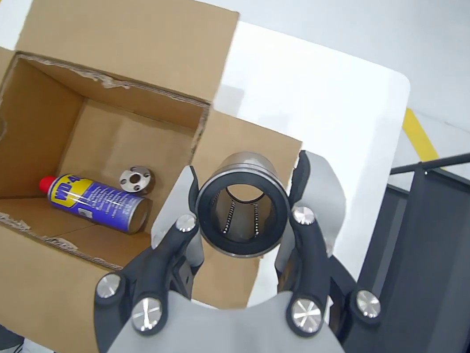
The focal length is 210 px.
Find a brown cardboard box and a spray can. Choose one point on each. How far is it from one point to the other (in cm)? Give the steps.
Brown cardboard box: pixel (110, 82), depth ≈ 28.0 cm
Spray can: pixel (110, 207), depth ≈ 34.4 cm
Gap in the image plane ≈ 18.4 cm
Depth gap = 34.4 - 28.0 = 6.4 cm
Straight-line distance = sqrt(gap in the image plane^2 + depth gap^2) = sqrt(18.4^2 + 6.4^2) = 19.5 cm
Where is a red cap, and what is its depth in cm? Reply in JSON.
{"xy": [47, 181], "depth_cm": 36.6}
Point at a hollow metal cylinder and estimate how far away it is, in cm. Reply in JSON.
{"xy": [236, 230], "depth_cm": 12.1}
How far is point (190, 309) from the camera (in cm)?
6.1
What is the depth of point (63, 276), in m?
0.24
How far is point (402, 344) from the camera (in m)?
0.56
